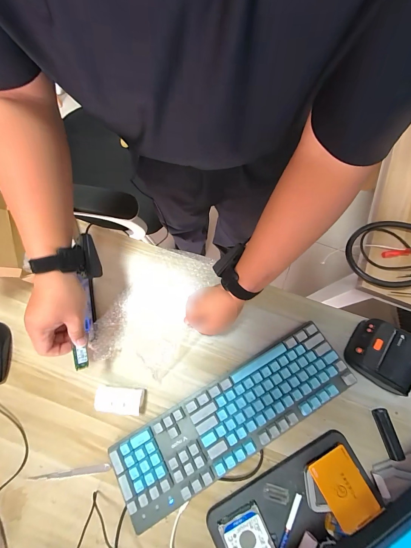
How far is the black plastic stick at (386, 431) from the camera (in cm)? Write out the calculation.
Opposite edges: (377, 408), (398, 461)
Actual span across the line of sight ≈ 10.2 cm
Apparent span = sqrt((398 - 377)^2 + (461 - 408)^2) = 57 px
Focal length ≈ 260 px
Depth = focal length * actual span / apparent span = 260 * 10.2 / 57 = 46.5 cm
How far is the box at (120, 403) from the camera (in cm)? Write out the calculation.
Opposite edges: (94, 399), (145, 403)
Actual span across the line of sight ≈ 9.2 cm
Apparent span = sqrt((145 - 94)^2 + (403 - 399)^2) = 51 px
Depth = focal length * actual span / apparent span = 260 * 9.2 / 51 = 46.9 cm
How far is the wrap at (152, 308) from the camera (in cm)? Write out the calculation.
Opposite edges: (186, 253), (153, 380)
Actual span across the line of sight ≈ 26.3 cm
Apparent span = sqrt((186 - 153)^2 + (380 - 253)^2) = 131 px
Depth = focal length * actual span / apparent span = 260 * 26.3 / 131 = 52.2 cm
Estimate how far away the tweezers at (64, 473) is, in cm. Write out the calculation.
Opposite edges: (31, 479), (110, 466)
Actual span across the line of sight ≈ 13.8 cm
Apparent span = sqrt((110 - 31)^2 + (479 - 466)^2) = 80 px
Depth = focal length * actual span / apparent span = 260 * 13.8 / 80 = 44.9 cm
